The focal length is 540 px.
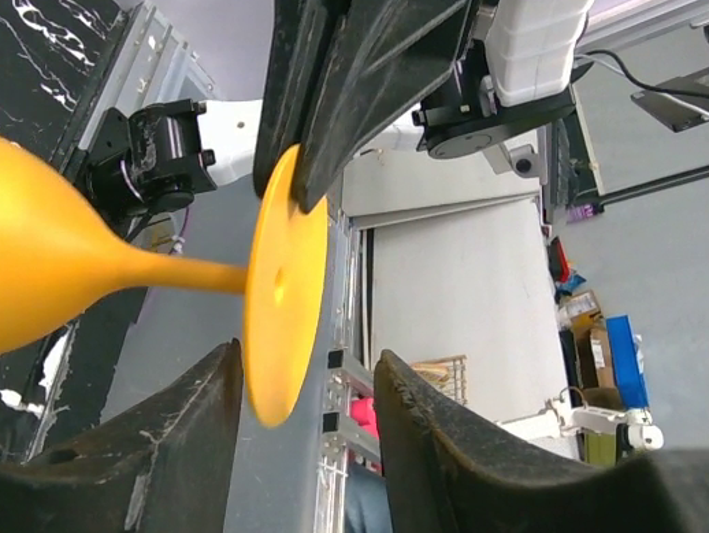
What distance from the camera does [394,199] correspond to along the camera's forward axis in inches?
116.25

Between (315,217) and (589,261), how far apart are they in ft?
9.37

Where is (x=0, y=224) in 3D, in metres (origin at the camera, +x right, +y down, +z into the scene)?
(-0.091, -0.011, 0.131)

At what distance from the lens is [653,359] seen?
2.39 m

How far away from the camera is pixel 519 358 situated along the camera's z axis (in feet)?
7.71

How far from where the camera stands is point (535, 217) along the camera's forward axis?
2707 millimetres

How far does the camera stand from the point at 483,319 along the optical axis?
2522 mm

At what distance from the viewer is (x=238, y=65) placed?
75.0cm

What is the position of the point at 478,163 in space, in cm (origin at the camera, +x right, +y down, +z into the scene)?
(64.3, -53.5, 288.9)

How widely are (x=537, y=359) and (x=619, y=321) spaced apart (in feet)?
1.36

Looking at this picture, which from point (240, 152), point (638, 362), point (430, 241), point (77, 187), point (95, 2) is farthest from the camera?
point (430, 241)

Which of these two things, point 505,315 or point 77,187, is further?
point 505,315

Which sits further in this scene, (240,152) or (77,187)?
(77,187)

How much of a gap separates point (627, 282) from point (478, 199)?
0.80 metres

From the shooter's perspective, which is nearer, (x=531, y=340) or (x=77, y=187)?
(x=77, y=187)

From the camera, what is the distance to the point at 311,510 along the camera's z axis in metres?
0.74

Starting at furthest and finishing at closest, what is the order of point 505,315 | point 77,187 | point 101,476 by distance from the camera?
1. point 505,315
2. point 77,187
3. point 101,476

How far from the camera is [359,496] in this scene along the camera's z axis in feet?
3.34

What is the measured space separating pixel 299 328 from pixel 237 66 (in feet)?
2.24

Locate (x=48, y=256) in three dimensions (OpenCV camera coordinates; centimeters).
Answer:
(-8.2, -0.3, 13.8)

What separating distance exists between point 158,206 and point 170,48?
0.31m

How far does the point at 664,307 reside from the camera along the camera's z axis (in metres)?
2.49

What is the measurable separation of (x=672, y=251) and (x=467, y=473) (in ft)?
9.65
